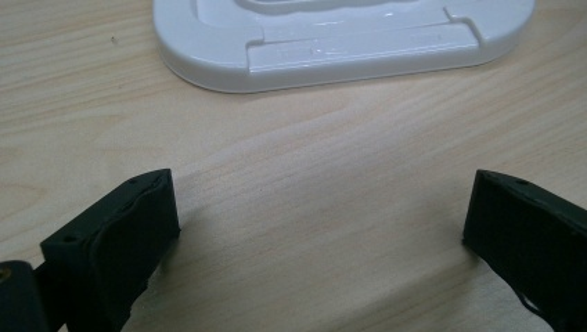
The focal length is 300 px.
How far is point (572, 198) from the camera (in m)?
0.102
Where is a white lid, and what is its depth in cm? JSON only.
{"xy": [242, 44], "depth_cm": 11.7}
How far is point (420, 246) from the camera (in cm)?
9.5
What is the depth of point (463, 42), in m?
0.120
